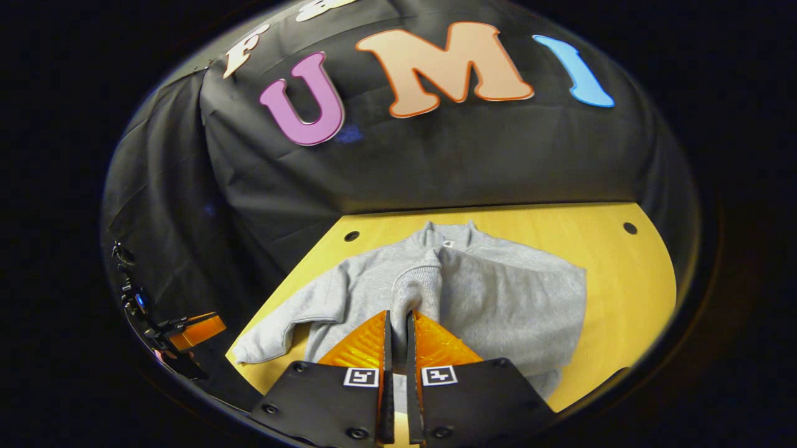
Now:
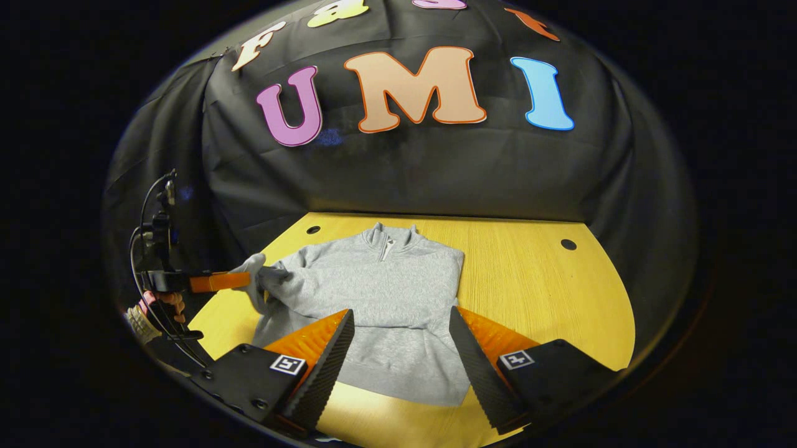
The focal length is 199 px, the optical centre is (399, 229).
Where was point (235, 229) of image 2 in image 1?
[263, 243]
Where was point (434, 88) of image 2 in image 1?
[470, 63]
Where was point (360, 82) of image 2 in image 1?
[380, 62]
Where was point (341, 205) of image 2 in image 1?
[380, 205]
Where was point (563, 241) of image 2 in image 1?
[625, 225]
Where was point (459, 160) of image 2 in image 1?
[512, 141]
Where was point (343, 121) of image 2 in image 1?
[369, 108]
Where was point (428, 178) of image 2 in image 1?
[480, 164]
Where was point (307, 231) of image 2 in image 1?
[345, 238]
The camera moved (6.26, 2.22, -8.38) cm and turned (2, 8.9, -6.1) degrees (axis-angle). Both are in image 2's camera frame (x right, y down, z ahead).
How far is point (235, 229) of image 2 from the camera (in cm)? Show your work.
Same point in image 1: (263, 243)
Lens distortion: too large to triangulate
Depth ≈ 69.7 cm
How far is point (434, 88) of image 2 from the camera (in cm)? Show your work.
Same point in image 1: (470, 63)
Lens distortion: too large to triangulate
Depth ≈ 39.4 cm
